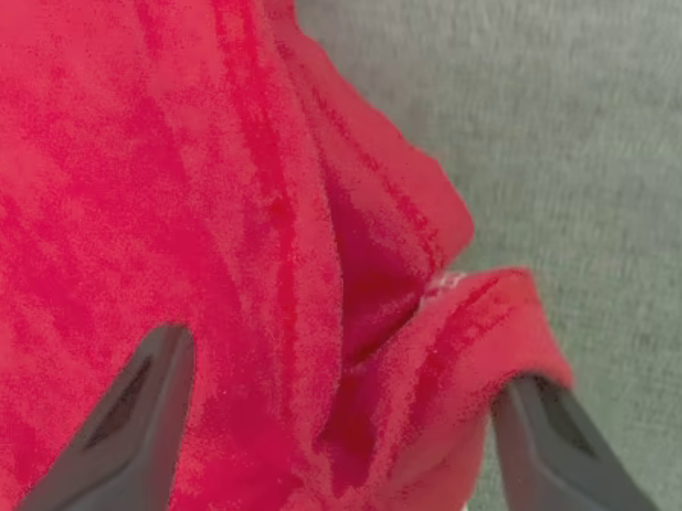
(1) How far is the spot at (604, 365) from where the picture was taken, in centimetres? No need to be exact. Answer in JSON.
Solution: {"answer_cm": 13}
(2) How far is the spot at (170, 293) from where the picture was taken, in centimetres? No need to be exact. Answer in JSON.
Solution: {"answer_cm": 13}
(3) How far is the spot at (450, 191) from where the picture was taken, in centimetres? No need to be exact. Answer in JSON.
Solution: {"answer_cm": 13}
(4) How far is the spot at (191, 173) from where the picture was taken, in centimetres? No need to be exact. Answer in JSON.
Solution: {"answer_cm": 13}
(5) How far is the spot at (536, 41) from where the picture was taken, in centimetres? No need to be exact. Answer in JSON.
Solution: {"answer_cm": 13}
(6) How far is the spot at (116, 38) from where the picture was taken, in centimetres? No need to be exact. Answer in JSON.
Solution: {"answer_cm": 13}
